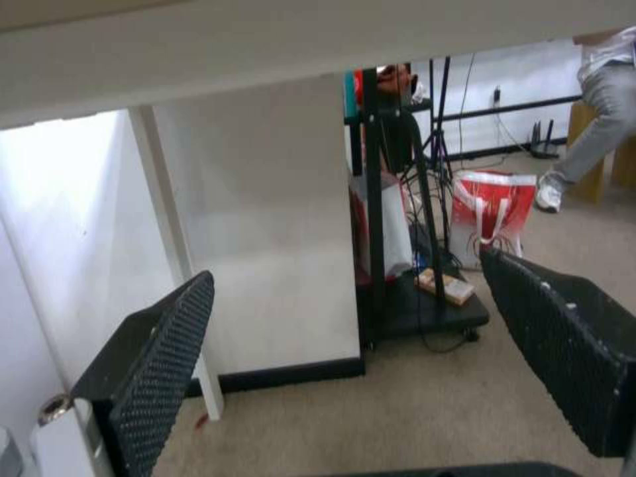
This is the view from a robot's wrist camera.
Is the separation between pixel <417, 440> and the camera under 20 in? No
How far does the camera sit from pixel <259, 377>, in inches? About 39.0 in from the camera.
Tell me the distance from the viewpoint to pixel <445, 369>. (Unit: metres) Estimated at 0.985 m.
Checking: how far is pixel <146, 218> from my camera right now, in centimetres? I'd say 85.0 cm.
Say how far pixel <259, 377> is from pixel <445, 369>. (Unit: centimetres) ~56.9 cm
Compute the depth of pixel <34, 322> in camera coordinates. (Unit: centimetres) Estimated at 87.9 cm.
